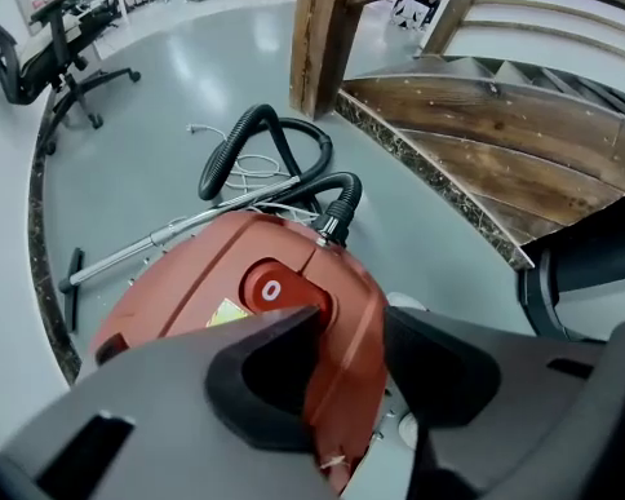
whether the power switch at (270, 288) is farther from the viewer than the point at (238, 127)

No

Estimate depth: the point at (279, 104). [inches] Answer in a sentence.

From where the picture was taken, the point at (279, 104) is about 28.4 in away.

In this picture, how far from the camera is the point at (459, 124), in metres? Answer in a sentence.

The range from the camera to the point at (459, 124) is 0.416 m.

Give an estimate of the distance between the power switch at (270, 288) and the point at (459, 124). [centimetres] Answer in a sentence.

The distance from the power switch at (270, 288) to the point at (459, 124) is 69.1 cm.

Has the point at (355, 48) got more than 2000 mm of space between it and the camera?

No

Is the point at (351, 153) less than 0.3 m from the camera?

No

